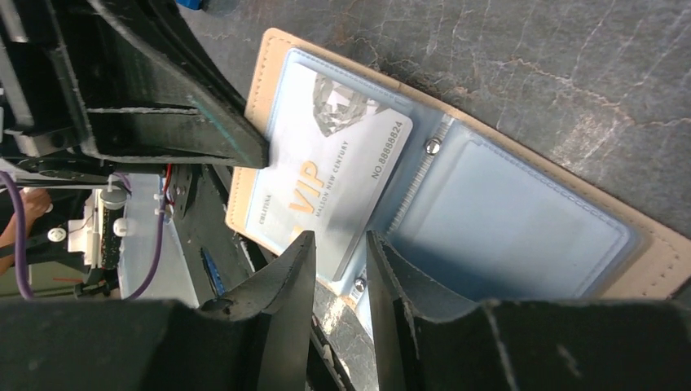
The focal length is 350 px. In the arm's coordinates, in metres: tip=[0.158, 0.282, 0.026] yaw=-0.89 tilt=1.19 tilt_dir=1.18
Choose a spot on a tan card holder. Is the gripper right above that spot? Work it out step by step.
Tan card holder: at (653, 272)
Spot straight below the gripper: (342, 237)
Offset right in the image ≈ 0.098 m
Offset up in the image ≈ -0.006 m
Image right, in the arm's axes = (cos(yaw), sin(yaw)) = (cos(-0.89), sin(-0.89)) = (0.629, -0.777)
Image up, in the arm's axes = (-sin(yaw), cos(yaw)) = (0.777, 0.629)
Move = offset right × image right + offset up × image up = 0.098 × (0.629, -0.777) + (-0.006) × (0.777, 0.629) = (0.057, -0.080) m
Goal = tip + move = (0.158, 0.282) + (0.057, -0.080) = (0.215, 0.202) m
Length of the move = √(0.057² + (-0.080)²) = 0.098 m
Lined up (within 0.02 m)? 0.098 ≥ 0.02, so no
